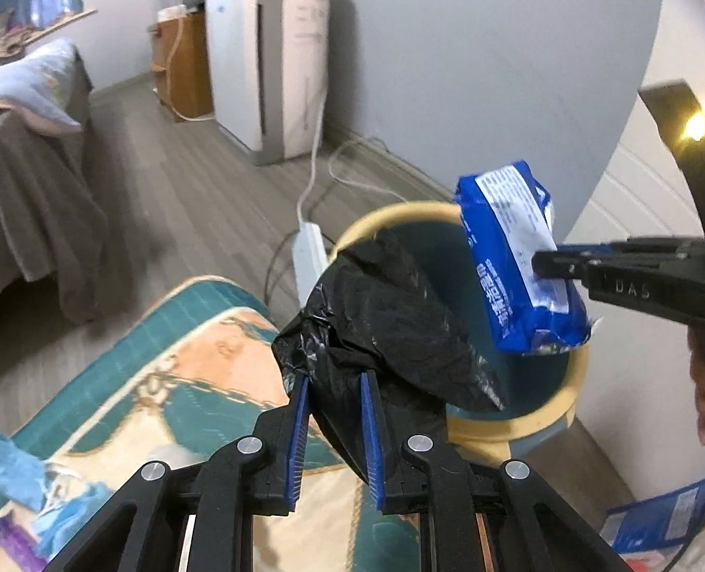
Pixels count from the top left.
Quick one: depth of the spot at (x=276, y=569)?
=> 14 cm
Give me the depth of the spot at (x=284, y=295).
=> 58 cm
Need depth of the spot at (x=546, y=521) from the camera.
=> 5 cm
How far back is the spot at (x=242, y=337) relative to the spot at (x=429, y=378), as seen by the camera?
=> 12 cm
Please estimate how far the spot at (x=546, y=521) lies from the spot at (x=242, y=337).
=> 24 cm
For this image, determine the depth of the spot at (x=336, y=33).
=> 72 cm
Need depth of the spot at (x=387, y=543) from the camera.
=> 15 cm
